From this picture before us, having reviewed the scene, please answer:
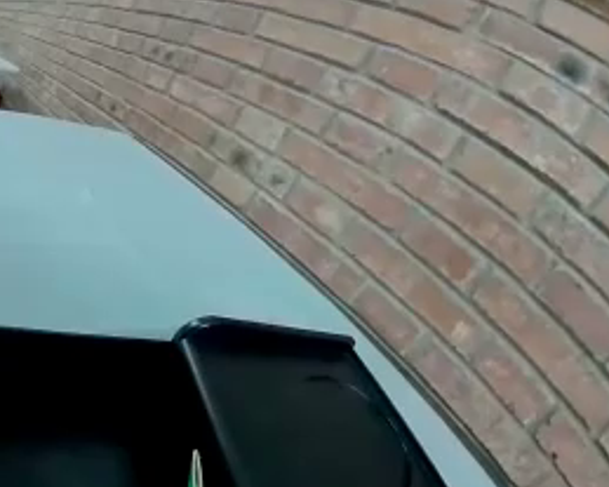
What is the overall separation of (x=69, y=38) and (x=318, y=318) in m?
1.314

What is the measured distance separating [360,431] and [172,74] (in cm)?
81.7

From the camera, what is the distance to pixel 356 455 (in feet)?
0.540

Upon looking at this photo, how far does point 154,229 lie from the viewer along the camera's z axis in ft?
1.340

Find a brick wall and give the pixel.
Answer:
(544, 203)

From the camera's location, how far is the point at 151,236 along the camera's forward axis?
1.274ft

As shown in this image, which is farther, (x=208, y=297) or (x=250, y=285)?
(x=250, y=285)

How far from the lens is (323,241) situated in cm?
57.0

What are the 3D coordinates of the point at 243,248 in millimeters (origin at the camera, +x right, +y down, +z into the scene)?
(-84, 5, 502)

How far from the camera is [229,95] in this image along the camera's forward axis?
0.678m

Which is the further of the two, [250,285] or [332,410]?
[250,285]

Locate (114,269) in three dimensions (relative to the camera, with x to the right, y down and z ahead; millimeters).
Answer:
(-170, 18, 293)

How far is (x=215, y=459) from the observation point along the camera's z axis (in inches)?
4.77

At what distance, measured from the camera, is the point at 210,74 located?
0.703m

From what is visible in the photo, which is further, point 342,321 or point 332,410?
point 342,321

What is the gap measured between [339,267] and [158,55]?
66.2 centimetres

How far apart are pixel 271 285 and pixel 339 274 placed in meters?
0.140

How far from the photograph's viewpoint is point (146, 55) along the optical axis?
0.812 m
